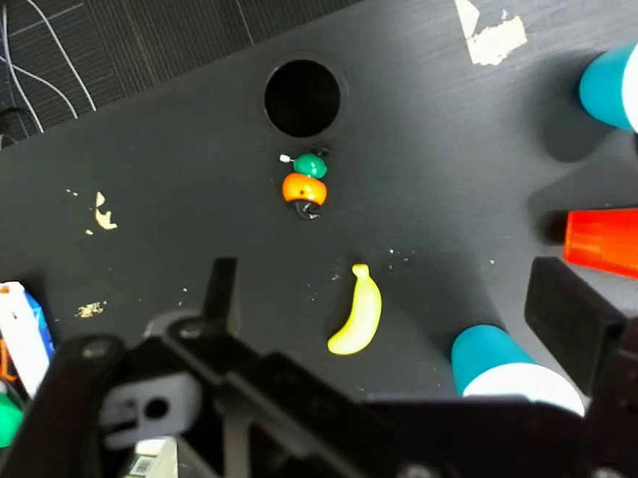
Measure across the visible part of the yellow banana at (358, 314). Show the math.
True size ≈ 8.4 cm
Edges: (346, 354), (371, 278)
Apparent size = √((371 − 346)² + (354 − 278)²) = 80 px
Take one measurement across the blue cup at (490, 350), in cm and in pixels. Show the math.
True size ≈ 6.0 cm
Edges: (452, 366), (513, 341)
Apparent size = √((513 − 452)² + (366 − 341)²) = 66 px
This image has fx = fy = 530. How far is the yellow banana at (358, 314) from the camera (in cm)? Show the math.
Depth = focal length × true size ÷ apparent size = 530 × 8.4 ÷ 80 = 55.6 cm
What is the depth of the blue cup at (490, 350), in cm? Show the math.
Depth = focal length × true size ÷ apparent size = 530 × 6.0 ÷ 66 = 48.2 cm
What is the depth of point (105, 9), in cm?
124.4
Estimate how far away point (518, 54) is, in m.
0.478
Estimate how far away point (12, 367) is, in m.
0.615
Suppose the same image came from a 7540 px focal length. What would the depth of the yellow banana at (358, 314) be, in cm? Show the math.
Depth = focal length × true size ÷ apparent size = 7540 × 8.4 ÷ 80 = 791.7 cm
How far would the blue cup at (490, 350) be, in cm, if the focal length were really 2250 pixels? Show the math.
Depth = focal length × true size ÷ apparent size = 2250 × 6.0 ÷ 66 = 204.5 cm
